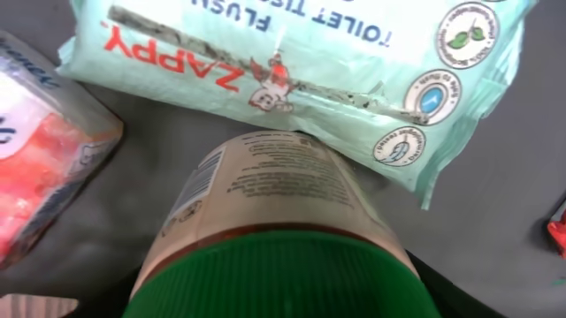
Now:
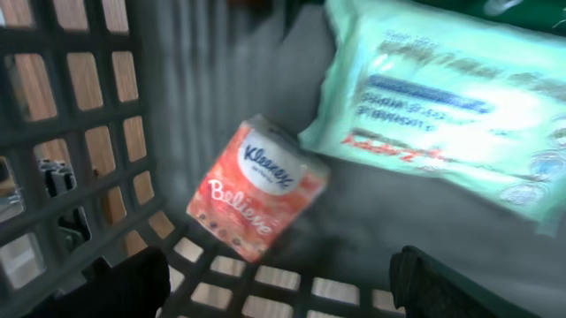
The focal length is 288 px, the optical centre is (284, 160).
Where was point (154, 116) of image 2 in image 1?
out of view
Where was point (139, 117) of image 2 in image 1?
out of view
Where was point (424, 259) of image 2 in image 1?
on the gripper
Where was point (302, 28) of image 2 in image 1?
out of view
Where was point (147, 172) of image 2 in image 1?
out of view
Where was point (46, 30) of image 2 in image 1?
out of view
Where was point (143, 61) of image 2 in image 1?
out of view
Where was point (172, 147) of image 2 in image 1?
out of view
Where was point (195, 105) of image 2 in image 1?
out of view
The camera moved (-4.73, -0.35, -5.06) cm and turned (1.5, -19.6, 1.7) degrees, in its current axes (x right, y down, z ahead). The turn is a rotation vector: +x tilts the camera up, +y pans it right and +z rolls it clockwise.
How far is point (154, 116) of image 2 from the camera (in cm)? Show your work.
Same point in image 1: out of view, so can't triangulate
Estimated depth ≈ 17.9 cm
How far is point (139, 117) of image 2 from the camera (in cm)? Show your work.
Same point in image 1: out of view, so can't triangulate
Estimated depth ≈ 17.1 cm
